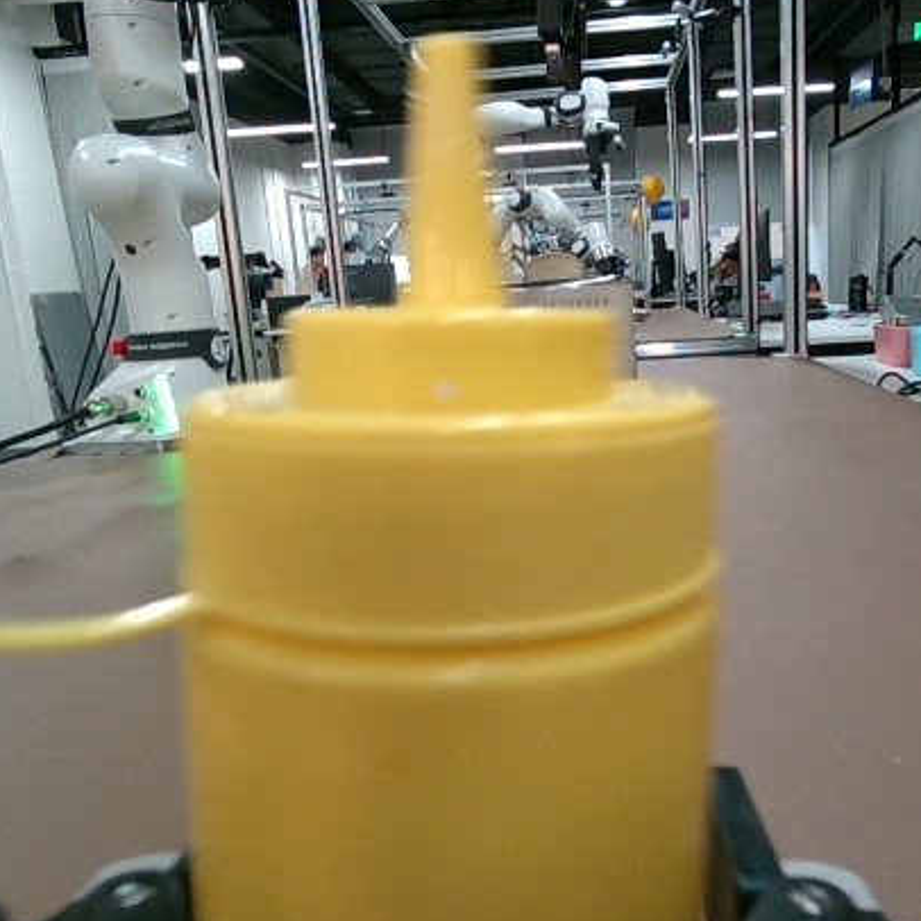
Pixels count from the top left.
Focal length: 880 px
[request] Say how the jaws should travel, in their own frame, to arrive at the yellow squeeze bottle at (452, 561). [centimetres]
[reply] left by 0.0 cm, up by 6.1 cm, back by 7.2 cm
